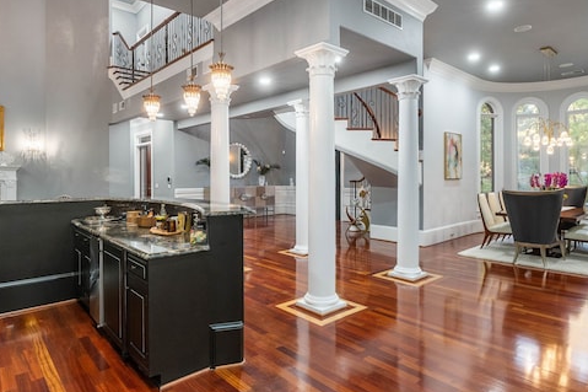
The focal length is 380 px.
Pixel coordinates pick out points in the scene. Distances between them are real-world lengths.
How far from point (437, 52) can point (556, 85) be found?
3.93 meters

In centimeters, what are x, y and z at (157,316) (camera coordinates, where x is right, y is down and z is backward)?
(-87, 77, -248)

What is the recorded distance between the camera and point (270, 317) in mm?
3697

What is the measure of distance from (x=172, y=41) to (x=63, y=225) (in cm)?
531

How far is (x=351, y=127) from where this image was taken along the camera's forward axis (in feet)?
22.7

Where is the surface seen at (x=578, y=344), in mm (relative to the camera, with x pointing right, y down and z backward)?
(2290, 1189, -3015)

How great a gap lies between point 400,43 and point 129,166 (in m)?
8.87

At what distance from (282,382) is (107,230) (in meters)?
2.05

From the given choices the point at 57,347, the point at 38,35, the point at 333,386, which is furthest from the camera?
the point at 38,35

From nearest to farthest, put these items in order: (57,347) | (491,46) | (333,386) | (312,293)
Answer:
(333,386) < (57,347) < (312,293) < (491,46)

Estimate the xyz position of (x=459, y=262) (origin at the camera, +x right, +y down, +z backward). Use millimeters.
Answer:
(2527, 1001, -5706)

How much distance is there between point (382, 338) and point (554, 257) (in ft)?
14.0

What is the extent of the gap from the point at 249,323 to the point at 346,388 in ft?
4.34

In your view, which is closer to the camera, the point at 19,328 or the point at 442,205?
the point at 19,328

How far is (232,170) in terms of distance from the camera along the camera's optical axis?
11.1m

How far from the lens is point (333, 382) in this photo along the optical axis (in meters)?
2.53

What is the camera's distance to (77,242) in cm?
402

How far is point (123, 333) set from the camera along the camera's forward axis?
282cm

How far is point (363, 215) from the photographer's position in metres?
7.88

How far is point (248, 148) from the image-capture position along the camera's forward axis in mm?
11295

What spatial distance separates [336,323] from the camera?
3.52 meters

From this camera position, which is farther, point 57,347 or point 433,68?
point 433,68

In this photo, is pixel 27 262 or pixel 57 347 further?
pixel 27 262
